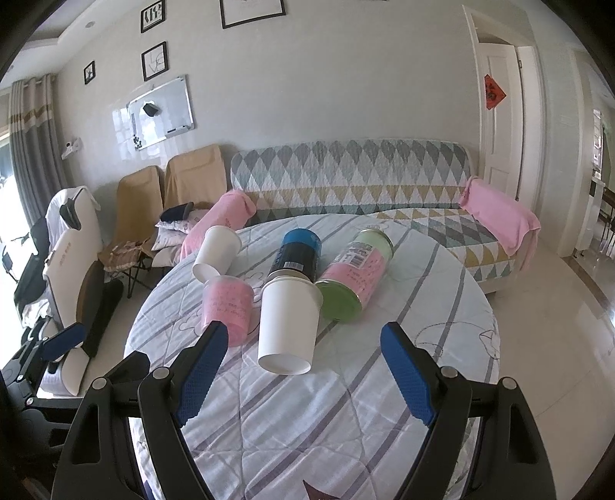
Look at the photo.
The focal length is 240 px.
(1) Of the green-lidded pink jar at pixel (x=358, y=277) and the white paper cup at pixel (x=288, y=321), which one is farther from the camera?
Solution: green-lidded pink jar
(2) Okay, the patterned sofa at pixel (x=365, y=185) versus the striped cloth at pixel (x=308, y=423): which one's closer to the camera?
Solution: striped cloth
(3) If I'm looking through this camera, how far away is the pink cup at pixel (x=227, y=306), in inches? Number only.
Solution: 9.9
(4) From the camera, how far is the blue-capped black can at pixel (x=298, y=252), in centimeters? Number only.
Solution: 31.4
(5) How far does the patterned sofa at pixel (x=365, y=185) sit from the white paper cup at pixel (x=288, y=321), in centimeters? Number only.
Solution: 124.7
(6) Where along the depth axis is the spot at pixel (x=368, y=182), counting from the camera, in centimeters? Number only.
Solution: 128.9
